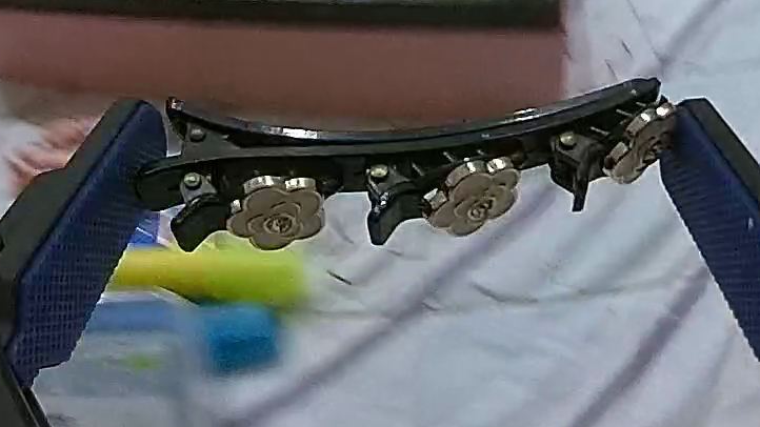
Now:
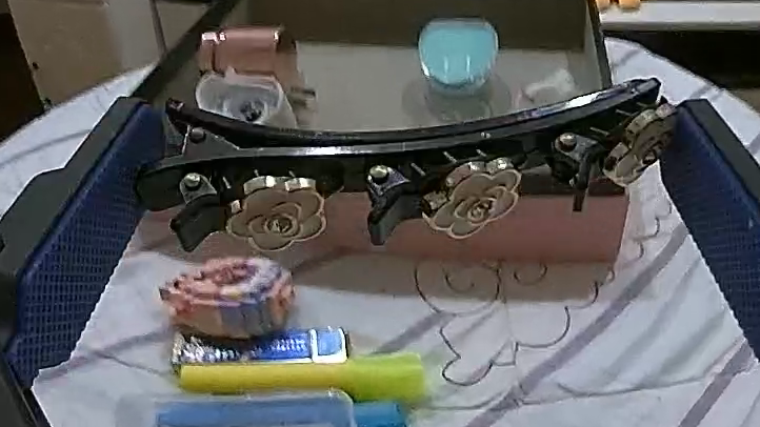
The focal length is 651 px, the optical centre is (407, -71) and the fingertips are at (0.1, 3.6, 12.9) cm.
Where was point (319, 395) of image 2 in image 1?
[152, 295]
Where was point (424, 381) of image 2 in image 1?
[303, 277]
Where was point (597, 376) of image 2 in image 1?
[531, 274]
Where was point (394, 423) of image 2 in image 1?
[259, 334]
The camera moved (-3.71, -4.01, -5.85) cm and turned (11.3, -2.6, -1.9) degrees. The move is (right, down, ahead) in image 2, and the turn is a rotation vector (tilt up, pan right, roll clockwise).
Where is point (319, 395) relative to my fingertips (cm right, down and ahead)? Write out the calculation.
In image 1: (152, 295)
Lens distortion: too large to triangulate
Estimated depth ≈ 18.4 cm
Right of the camera ≈ -3.1 cm
Down from the camera ≈ 16.4 cm
Offset = (right, down, depth) − fingertips = (-3.1, 16.4, 18.4) − (0.1, 3.6, 12.9) = (-3.2, 12.8, 5.5) cm
Between the fingers? no
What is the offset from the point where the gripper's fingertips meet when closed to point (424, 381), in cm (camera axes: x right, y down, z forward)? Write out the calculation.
In image 1: (303, 277)
Lens distortion: too large to triangulate
Estimated depth ≈ 21.8 cm
Right of the camera ≈ 0.7 cm
Down from the camera ≈ 18.4 cm
Offset = (right, down, depth) − fingertips = (0.7, 18.4, 21.8) − (0.1, 3.6, 12.9) = (0.6, 14.8, 8.9) cm
Between the fingers? no
